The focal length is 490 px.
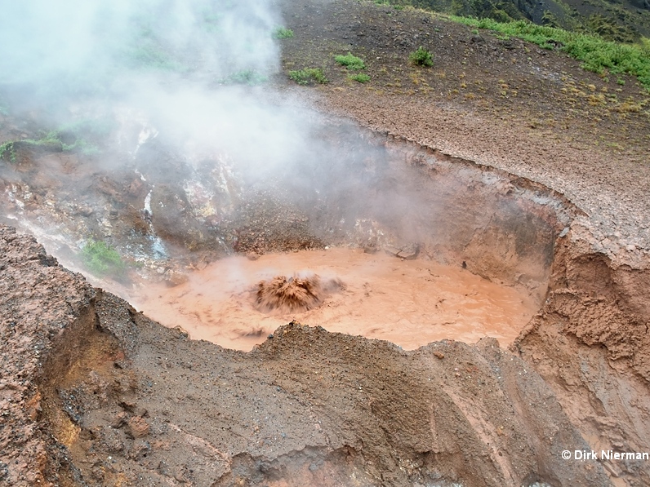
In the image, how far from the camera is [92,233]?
724 centimetres

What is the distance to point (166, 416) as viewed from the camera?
371 centimetres

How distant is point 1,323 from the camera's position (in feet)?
10.8

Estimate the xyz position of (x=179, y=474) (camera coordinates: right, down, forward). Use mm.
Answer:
(-975, 1546, 3270)

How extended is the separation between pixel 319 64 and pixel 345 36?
1986mm

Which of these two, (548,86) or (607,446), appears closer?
(607,446)

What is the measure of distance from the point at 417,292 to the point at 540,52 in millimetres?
8989

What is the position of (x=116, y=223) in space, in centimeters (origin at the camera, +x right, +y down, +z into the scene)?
(-323, -32, 755)

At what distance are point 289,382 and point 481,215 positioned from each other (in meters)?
4.38

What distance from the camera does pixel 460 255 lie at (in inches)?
310

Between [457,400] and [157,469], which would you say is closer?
[157,469]

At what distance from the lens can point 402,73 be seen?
11121 millimetres

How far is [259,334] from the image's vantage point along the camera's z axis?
6.47 m

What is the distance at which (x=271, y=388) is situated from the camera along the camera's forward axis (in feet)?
14.2

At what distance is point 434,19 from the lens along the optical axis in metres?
14.0

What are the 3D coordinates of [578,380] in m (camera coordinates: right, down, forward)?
(2.72, 1.47, 5.36)

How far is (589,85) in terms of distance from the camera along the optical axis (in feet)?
37.6

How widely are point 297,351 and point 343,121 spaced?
500 cm

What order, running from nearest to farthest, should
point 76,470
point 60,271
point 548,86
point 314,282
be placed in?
point 76,470
point 60,271
point 314,282
point 548,86

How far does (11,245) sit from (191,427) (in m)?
2.17

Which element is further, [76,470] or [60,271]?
[60,271]

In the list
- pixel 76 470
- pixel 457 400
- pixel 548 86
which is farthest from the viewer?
pixel 548 86

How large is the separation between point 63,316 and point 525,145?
7355 mm
